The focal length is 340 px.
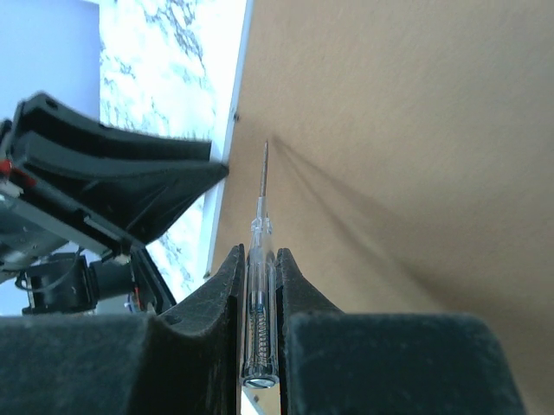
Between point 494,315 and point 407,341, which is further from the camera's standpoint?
point 494,315

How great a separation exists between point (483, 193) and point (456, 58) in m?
0.052

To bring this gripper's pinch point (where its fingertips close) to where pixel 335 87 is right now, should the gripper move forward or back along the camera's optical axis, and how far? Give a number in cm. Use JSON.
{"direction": "forward", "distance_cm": 2.2}

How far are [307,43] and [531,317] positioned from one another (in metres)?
0.160

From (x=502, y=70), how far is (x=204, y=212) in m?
0.273

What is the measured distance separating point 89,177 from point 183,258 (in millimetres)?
216

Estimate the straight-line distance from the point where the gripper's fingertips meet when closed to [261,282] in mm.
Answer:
29

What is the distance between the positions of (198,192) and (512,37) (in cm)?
19.6

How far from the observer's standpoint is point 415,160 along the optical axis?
0.145 meters

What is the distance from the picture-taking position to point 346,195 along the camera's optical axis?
17.8 cm

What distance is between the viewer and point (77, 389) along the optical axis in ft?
0.097

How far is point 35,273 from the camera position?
0.439 m

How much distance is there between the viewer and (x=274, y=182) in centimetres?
22.4

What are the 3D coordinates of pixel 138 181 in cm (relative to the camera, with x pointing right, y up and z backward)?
(-9.1, 1.8, -21.9)

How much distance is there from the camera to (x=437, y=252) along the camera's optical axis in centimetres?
14.5

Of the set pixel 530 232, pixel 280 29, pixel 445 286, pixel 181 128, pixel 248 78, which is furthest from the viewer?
pixel 181 128

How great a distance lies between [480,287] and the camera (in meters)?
0.134

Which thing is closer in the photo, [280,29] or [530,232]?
[530,232]

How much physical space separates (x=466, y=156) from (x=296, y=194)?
10.1cm

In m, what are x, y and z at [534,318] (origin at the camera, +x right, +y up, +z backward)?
(0.091, -0.039, -0.120)

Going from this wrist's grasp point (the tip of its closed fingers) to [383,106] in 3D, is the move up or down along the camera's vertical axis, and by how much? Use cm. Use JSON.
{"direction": "up", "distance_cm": 6.6}

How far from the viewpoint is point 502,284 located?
128 millimetres

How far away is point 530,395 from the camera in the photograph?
12.6cm

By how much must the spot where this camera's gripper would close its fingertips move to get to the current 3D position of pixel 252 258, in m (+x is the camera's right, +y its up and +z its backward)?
(-0.005, 0.001, 0.015)

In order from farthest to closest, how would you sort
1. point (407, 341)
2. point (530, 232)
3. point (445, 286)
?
point (445, 286) > point (530, 232) > point (407, 341)

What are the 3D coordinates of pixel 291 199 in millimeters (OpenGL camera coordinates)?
(7, 7, -214)

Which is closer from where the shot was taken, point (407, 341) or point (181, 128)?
point (407, 341)
